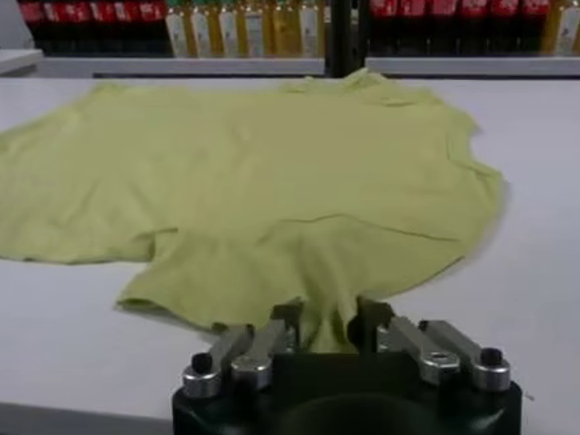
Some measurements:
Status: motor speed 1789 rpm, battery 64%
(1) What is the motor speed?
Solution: The motor speed is 1789 rpm.
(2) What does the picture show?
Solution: A gripper is at a yellow-green shirt spread on a white table, with rows of bottled drinks on a shelf behind.
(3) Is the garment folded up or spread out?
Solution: It is mostly spread out, with some wrinkles.
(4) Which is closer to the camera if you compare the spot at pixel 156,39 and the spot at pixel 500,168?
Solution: the spot at pixel 500,168
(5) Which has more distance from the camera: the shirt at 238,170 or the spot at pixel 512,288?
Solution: the shirt at 238,170
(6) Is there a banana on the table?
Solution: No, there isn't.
